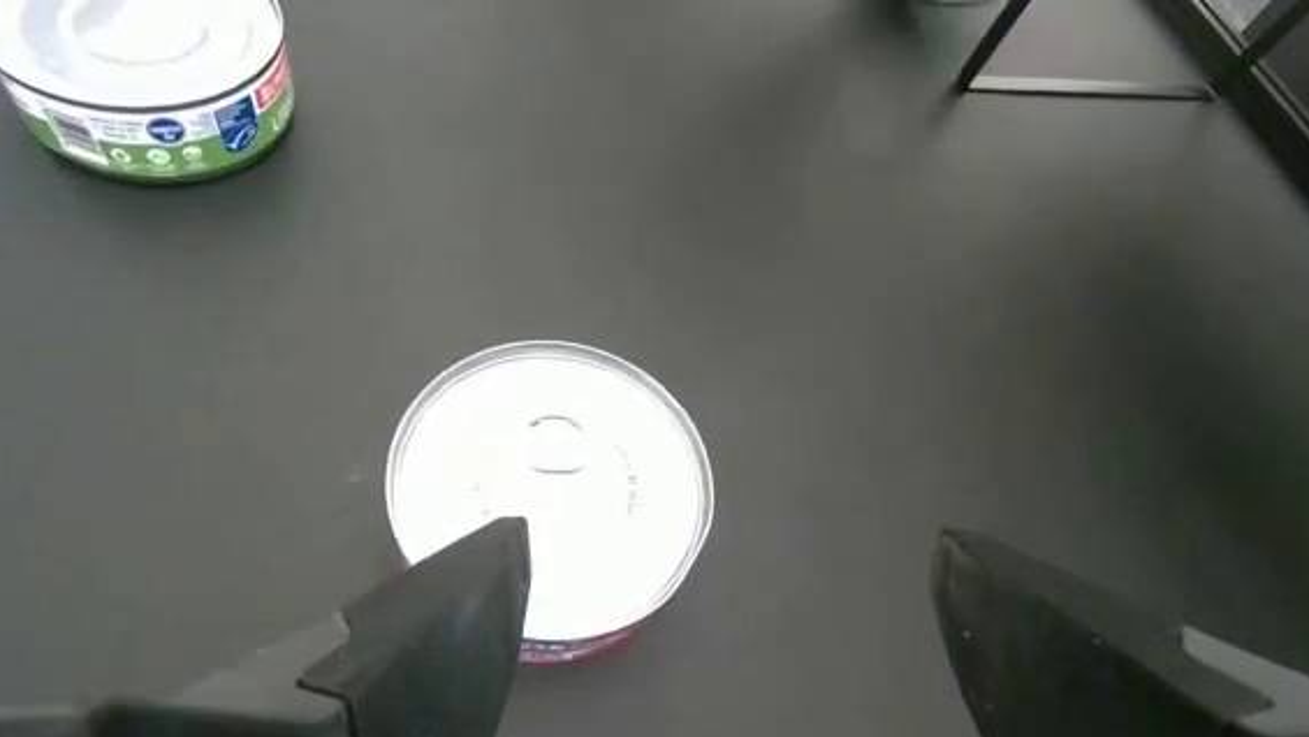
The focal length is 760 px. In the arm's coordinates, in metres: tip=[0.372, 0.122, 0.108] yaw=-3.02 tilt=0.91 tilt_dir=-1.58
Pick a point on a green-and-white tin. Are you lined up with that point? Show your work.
Green-and-white tin: pixel (147, 82)
Going straight down, the gripper lands at: (635, 704)
Error right in the picture ≈ -0.163 m
Error up in the picture ≈ 0.165 m
Picture right, in the arm's axes = (cos(yaw), sin(yaw)) = (cos(-3.02), sin(-3.02)) = (-0.993, -0.121)
Picture up, in the arm's axes = (-sin(yaw), cos(yaw)) = (0.121, -0.993)
Move = error right × picture right + error up × picture up = -0.163 × (-0.993, -0.121) + 0.165 × (0.121, -0.993) = (0.182, -0.144) m
Goal = tip + move = (0.372, 0.122) + (0.182, -0.144) = (0.554, -0.022) m
Length of the move = √(0.182² + (-0.144)²) = 0.232 m
Lined up (within 0.02 m)? 0.232 ≥ 0.02, so no
